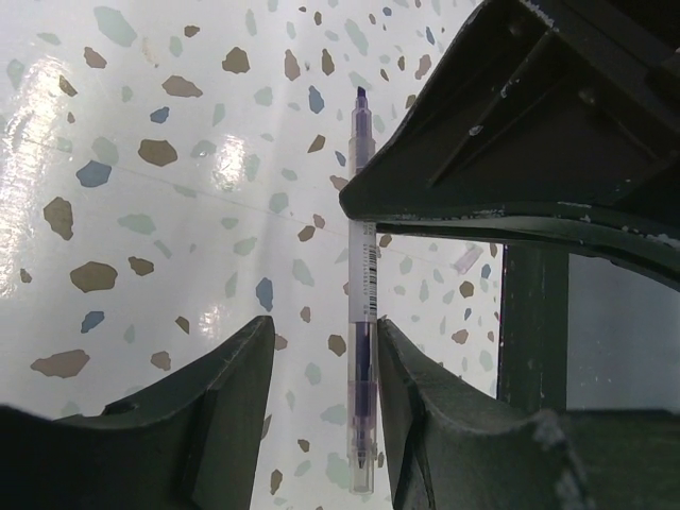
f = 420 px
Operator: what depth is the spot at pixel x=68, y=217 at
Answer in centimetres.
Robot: about 19.1 centimetres
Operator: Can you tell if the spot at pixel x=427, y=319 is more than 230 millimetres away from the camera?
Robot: yes
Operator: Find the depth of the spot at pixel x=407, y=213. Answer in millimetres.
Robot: about 128 millimetres
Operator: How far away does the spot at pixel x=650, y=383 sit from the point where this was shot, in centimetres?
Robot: about 55.5 centimetres
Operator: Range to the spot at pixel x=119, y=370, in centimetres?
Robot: about 19.7 centimetres
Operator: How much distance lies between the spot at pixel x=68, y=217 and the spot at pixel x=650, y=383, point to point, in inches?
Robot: about 26.7 inches
